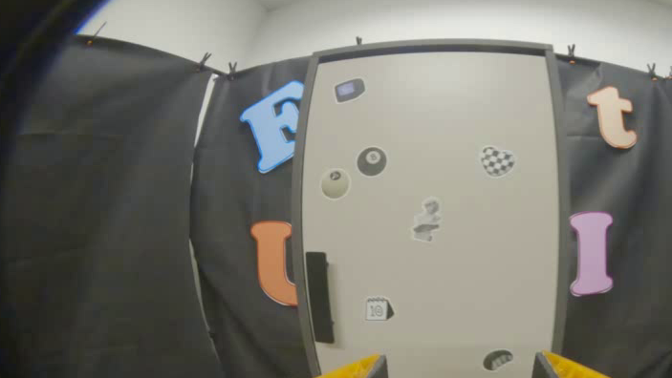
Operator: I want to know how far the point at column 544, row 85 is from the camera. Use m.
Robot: The camera is 0.364 metres from the point at column 544, row 85.
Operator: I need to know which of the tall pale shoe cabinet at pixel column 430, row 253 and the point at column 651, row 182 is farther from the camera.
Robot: The point at column 651, row 182 is farther.
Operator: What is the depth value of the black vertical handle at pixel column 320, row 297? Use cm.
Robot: It's about 42.7 centimetres away.
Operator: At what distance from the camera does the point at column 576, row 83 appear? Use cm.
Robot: Depth: 87.9 centimetres.
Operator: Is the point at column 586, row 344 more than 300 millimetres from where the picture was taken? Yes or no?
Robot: yes
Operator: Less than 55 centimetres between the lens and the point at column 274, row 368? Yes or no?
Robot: no
